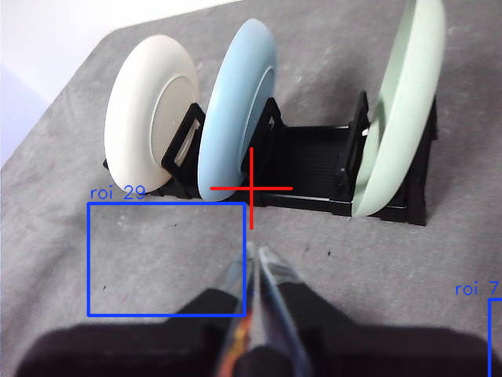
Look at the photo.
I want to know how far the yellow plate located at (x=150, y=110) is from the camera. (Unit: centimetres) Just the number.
38.1
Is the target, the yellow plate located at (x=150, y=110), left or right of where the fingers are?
left
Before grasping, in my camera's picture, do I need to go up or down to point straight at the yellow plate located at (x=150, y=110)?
up
